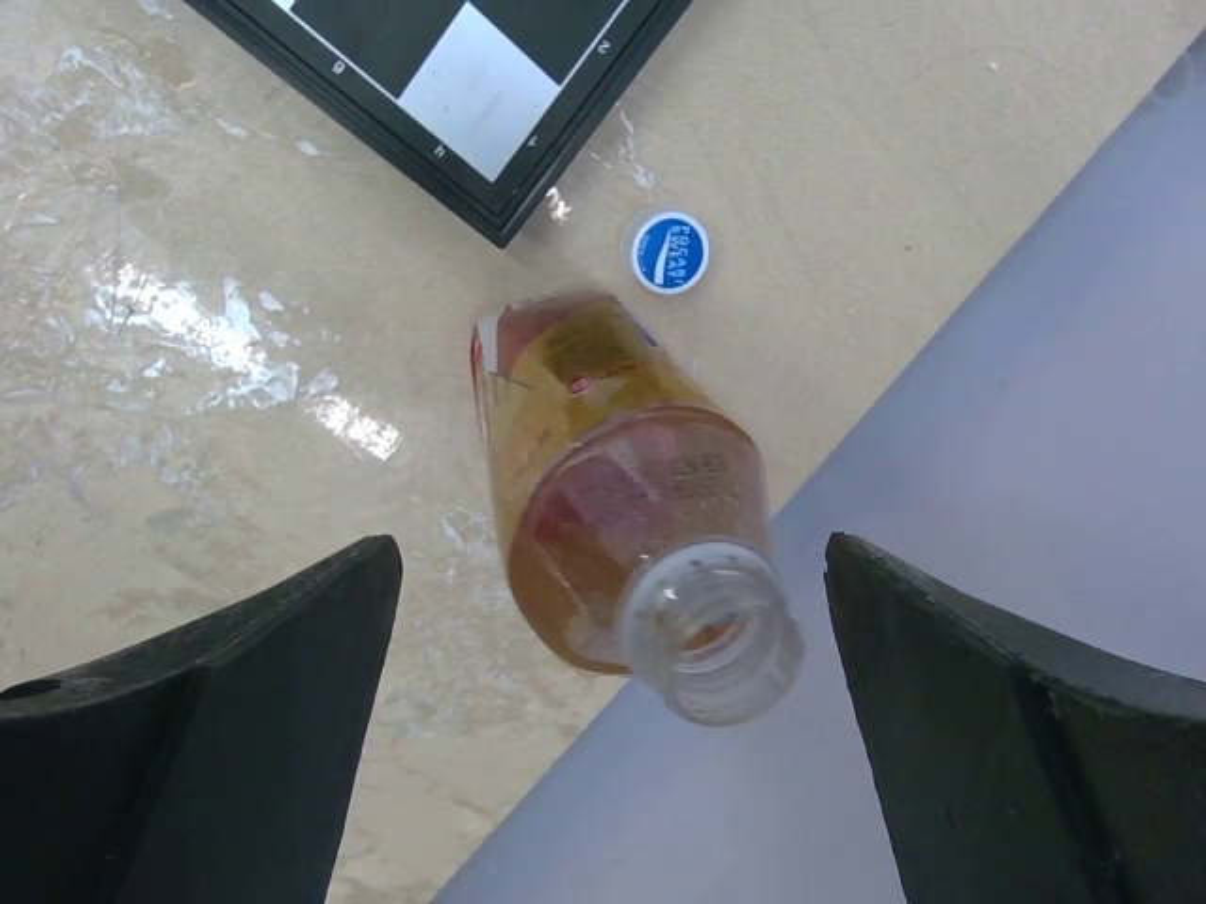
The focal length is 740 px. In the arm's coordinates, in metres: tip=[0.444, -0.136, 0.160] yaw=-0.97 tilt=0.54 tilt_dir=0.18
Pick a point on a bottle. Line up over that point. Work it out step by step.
Bottle: at (630, 490)
Going straight down, the gripper lands at: (610, 552)
Offset right in the picture ≈ 0.004 m
Offset up in the picture ≈ 0.012 m
Picture right, in the arm's axes = (cos(yaw), sin(yaw)) = (cos(-0.97), sin(-0.97)) = (0.565, -0.825)
Picture up, in the arm's axes = (-sin(yaw), cos(yaw)) = (0.825, 0.565)
Move = offset right · picture right + offset up · picture up = 0.004 · (0.565, -0.825) + 0.012 · (0.825, 0.565) = (0.012, 0.003) m
Target = tip + move = (0.444, -0.136) + (0.012, 0.003) = (0.456, -0.133) m
Length of the move = √(0.012² + 0.003²) = 0.012 m
Lined up before the move (within 0.02 m)? 0.012 < 0.02, so yes
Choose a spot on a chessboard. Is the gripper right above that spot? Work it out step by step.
Chessboard: at (479, 95)
Going straight down, the gripper lands at: (610, 552)
Offset right in the picture ≈ -0.011 m
Offset up in the picture ≈ 0.091 m
Picture right, in the arm's axes = (cos(yaw), sin(yaw)) = (cos(-0.97), sin(-0.97)) = (0.565, -0.825)
Picture up, in the arm's axes = (-sin(yaw), cos(yaw)) = (0.825, 0.565)
Move = offset right · picture right + offset up · picture up = -0.011 · (0.565, -0.825) + 0.091 · (0.825, 0.565) = (0.069, 0.060) m
Target = tip + move = (0.444, -0.136) + (0.069, 0.060) = (0.513, -0.076) m
Length of the move = √(0.069² + 0.060²) = 0.091 m
Lined up (within 0.02 m)? 0.091 ≥ 0.02, so no
